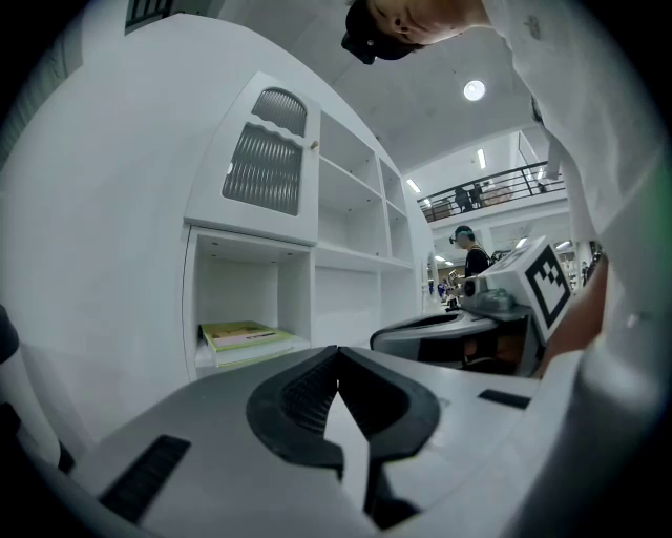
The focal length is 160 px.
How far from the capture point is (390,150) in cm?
446.0

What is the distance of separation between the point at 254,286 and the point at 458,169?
243.84 inches

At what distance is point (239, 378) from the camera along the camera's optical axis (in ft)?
0.201

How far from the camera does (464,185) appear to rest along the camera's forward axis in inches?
150.11

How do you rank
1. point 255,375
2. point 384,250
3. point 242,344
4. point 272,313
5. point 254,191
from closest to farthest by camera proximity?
1. point 255,375
2. point 242,344
3. point 254,191
4. point 272,313
5. point 384,250

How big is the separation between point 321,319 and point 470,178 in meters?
6.102

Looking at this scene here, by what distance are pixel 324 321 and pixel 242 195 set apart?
0.592m

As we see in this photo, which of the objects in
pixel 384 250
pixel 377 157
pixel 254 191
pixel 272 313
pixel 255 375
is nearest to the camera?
pixel 255 375

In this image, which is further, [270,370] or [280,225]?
[280,225]

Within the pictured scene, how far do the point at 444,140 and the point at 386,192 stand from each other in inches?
200.03

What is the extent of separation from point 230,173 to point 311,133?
0.333 metres

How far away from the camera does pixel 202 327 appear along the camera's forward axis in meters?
0.323

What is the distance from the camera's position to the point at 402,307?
92.7 cm

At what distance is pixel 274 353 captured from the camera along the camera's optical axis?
0.985 feet

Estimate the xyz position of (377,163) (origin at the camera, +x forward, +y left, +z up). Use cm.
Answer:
(76.7, -22.8, 57.6)

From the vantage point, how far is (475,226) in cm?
345.5

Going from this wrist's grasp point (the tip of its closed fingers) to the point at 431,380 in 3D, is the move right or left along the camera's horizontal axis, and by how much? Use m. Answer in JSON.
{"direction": "right", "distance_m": 0.036}

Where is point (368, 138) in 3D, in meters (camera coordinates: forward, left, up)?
(1.330, -0.325, 1.319)

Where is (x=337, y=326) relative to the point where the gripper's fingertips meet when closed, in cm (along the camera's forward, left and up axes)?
(63.9, 0.0, -23.3)

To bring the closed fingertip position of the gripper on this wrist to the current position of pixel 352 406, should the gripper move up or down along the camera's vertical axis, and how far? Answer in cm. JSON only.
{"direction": "down", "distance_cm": 3.9}

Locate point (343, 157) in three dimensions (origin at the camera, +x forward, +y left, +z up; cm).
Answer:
(79.5, -4.5, 63.2)

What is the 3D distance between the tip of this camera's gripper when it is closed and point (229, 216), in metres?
0.306

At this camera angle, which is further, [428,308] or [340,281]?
[428,308]

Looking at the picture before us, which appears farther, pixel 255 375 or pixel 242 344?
pixel 242 344

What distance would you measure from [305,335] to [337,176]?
0.573 meters

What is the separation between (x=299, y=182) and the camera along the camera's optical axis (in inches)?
15.55

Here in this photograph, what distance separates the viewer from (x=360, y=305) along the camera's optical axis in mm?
888
